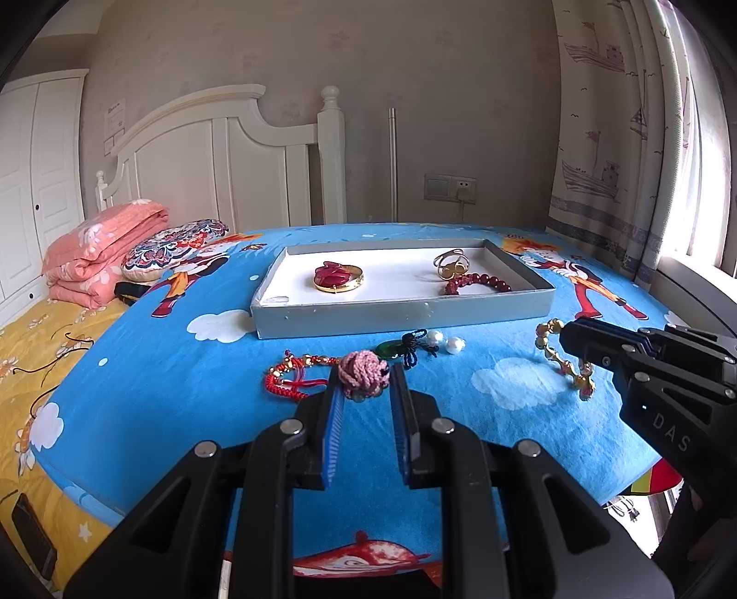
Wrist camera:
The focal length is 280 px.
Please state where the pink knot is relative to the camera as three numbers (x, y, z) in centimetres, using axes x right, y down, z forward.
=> (-0.2, 2.6, 10.4)
